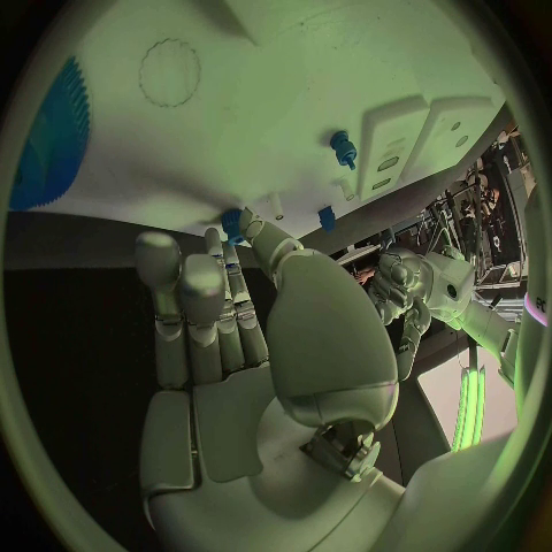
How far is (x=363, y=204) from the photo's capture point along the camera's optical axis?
206 mm

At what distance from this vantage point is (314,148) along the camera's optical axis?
9.0 centimetres

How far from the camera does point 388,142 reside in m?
0.080

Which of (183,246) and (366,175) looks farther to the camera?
(183,246)

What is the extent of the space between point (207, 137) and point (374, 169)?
0.456 ft

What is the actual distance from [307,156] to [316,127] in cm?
2.3

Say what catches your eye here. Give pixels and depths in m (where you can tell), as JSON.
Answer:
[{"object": "blue peg", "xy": [340, 148], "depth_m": 0.081}, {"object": "blue toothed wheel", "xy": [52, 151]}]

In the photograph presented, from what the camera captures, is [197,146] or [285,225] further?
[285,225]

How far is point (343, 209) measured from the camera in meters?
0.205

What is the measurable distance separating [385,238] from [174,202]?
1.517 meters

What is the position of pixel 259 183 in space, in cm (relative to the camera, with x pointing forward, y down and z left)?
(10.8, -5.6, 0.9)

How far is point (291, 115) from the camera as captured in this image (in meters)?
0.064

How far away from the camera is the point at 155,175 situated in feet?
0.212

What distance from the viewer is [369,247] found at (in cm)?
133.5

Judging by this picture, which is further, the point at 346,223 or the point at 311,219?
the point at 346,223

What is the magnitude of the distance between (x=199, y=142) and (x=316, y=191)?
116 millimetres

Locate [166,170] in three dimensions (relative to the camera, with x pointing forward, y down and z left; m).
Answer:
(0.066, -0.047, 0.058)

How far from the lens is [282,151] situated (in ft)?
0.282
